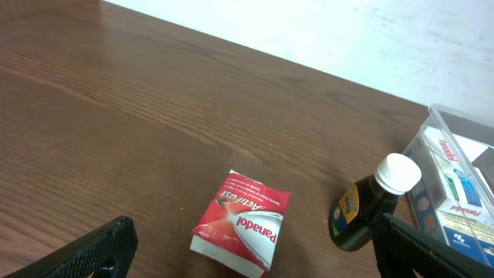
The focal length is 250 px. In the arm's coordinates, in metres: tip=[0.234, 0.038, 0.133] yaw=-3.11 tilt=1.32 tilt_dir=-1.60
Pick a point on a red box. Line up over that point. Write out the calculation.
Red box: at (241, 224)
Spot straight below the gripper: below the picture
Gap right in the picture ~ 0.021 m
Gap up in the picture ~ 0.068 m
Picture right, in the arm's axes = (cos(yaw), sin(yaw)) = (cos(-3.11), sin(-3.11)) = (-1.000, -0.032)
Picture up, in the arm's axes = (-sin(yaw), cos(yaw)) = (0.032, -1.000)
Move = gap right * picture right + gap up * picture up = 0.021 * (-1.000, -0.032) + 0.068 * (0.032, -1.000) = (-0.019, -0.069) m
Target = tip + move = (0.234, 0.038) + (-0.019, -0.069) = (0.215, -0.031) m
Length of the move = sqrt((-0.019)**2 + (-0.069)**2) = 0.072 m
Lined up to begin with (within 0.02 m)? 0.072 >= 0.02, so no
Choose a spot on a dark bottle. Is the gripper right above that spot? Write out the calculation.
Dark bottle: at (370, 208)
Spot straight below the gripper: below the picture
Gap right in the picture ~ 0.131 m
Gap up in the picture ~ 0.078 m
Picture right, in the arm's axes = (cos(yaw), sin(yaw)) = (cos(-3.11), sin(-3.11)) = (-1.000, -0.032)
Picture up, in the arm's axes = (-sin(yaw), cos(yaw)) = (0.032, -1.000)
Move = gap right * picture right + gap up * picture up = 0.131 * (-1.000, -0.032) + 0.078 * (0.032, -1.000) = (-0.129, -0.082) m
Target = tip + move = (0.234, 0.038) + (-0.129, -0.082) = (0.105, -0.044) m
Length of the move = sqrt((-0.129)**2 + (-0.082)**2) = 0.153 m
Lined up (within 0.02 m)? 0.153 >= 0.02, so no
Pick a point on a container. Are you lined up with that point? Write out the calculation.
Container: at (443, 116)
Spot straight below the gripper: below the picture
Gap right in the picture ~ 0.293 m
Gap up in the picture ~ 0.236 m
Picture right, in the arm's axes = (cos(yaw), sin(yaw)) = (cos(-3.11), sin(-3.11)) = (-1.000, -0.032)
Picture up, in the arm's axes = (-sin(yaw), cos(yaw)) = (0.032, -1.000)
Move = gap right * picture right + gap up * picture up = 0.293 * (-1.000, -0.032) + 0.236 * (0.032, -1.000) = (-0.285, -0.245) m
Target = tip + move = (0.234, 0.038) + (-0.285, -0.245) = (-0.051, -0.207) m
Length of the move = sqrt((-0.285)**2 + (-0.245)**2) = 0.376 m
Lined up (within 0.02 m)? 0.376 >= 0.02, so no
